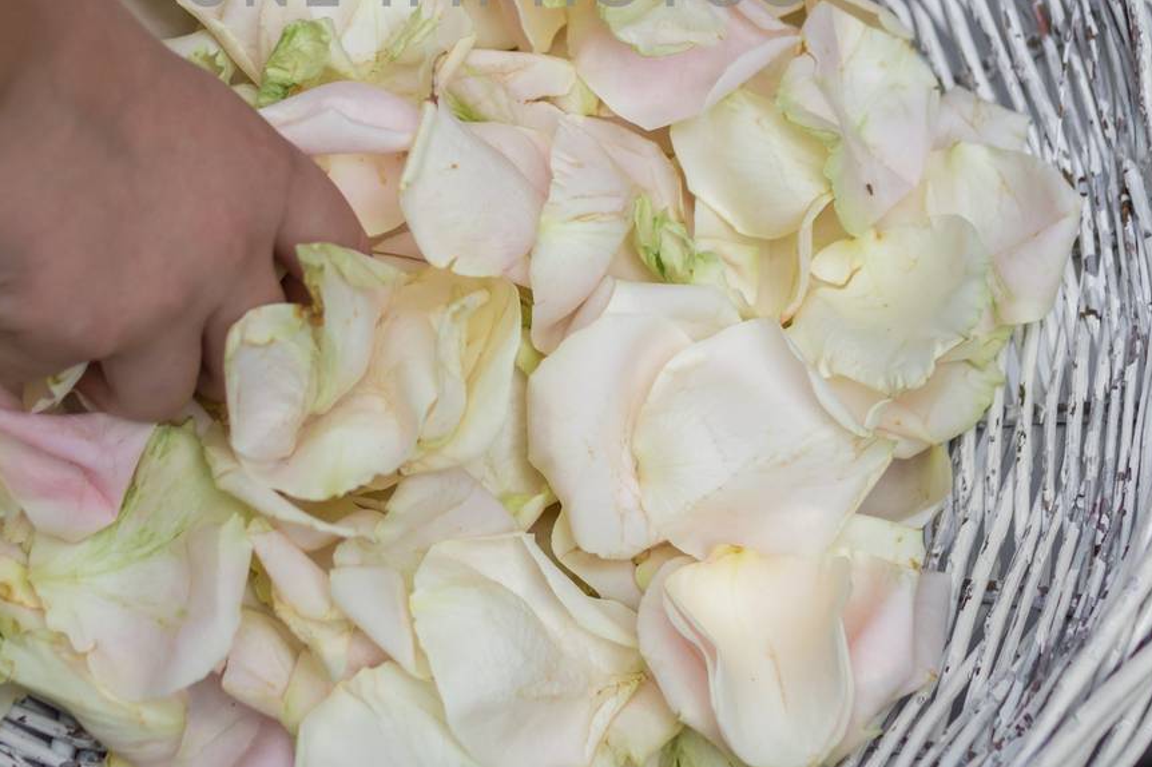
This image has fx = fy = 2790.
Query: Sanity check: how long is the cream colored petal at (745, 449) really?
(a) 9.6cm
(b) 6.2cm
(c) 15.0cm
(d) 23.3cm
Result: (b) 6.2cm
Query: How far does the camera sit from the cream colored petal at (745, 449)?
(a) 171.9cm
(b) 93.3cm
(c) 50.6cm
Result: (c) 50.6cm
